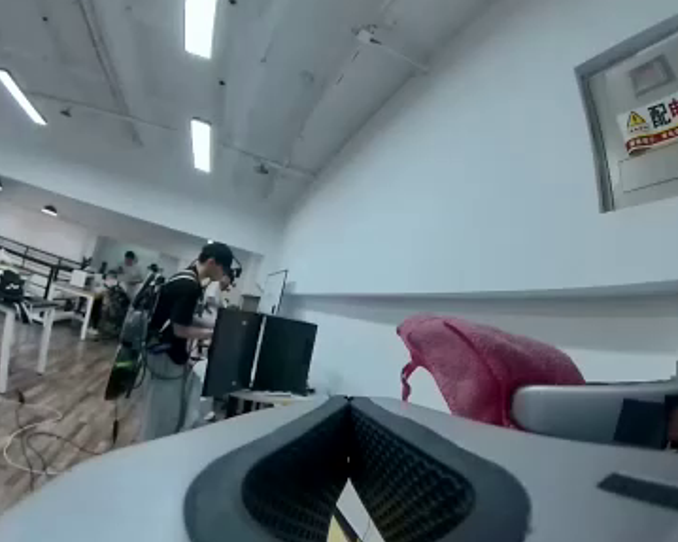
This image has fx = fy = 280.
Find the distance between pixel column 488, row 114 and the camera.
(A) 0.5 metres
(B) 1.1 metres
B
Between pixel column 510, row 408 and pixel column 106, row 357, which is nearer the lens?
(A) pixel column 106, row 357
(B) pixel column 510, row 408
B
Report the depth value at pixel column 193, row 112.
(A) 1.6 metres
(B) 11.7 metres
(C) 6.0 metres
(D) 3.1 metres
D
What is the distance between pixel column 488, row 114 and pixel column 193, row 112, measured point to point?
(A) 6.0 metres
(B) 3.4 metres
B
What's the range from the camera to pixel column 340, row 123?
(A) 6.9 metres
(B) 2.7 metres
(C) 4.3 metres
B
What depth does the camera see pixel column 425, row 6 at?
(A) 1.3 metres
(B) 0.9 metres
A
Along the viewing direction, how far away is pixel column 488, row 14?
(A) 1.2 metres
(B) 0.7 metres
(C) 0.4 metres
A
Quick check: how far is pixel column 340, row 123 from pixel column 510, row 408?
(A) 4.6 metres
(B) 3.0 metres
B
